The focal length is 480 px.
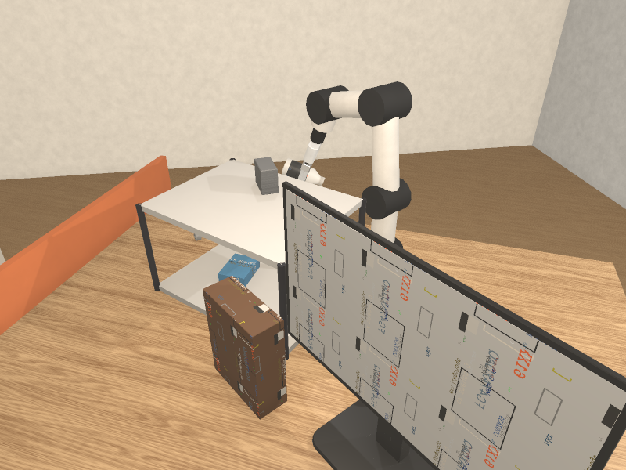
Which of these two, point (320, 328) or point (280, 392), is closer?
point (320, 328)

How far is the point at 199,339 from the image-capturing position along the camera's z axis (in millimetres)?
1064

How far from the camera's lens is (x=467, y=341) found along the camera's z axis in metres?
0.57

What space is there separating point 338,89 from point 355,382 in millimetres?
809

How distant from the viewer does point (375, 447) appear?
83.0 cm

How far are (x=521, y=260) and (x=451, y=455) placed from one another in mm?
796

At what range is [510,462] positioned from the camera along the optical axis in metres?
0.58

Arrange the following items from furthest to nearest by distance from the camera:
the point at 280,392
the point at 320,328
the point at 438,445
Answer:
the point at 280,392 → the point at 320,328 → the point at 438,445

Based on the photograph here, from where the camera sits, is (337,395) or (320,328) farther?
(337,395)

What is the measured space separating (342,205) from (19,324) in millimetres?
795

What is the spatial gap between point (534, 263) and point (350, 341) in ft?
2.53

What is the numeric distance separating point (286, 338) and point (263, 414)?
0.517 feet

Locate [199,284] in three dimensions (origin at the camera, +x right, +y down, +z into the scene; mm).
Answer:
(-288, 126, 1205)

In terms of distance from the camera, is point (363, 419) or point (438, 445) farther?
point (363, 419)

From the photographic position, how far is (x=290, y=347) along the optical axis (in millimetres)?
1025

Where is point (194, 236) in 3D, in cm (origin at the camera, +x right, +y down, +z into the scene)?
(-34.9, 0.3, 140.3)

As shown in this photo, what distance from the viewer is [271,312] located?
2.704 feet

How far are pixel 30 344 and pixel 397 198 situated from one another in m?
0.92

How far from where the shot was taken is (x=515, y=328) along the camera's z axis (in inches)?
19.89

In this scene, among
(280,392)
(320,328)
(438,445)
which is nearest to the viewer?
(438,445)

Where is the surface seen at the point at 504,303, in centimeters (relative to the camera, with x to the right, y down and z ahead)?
(46.9, 16.8, 116.8)

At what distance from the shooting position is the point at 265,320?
31.79 inches

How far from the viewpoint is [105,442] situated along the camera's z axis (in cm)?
84.8
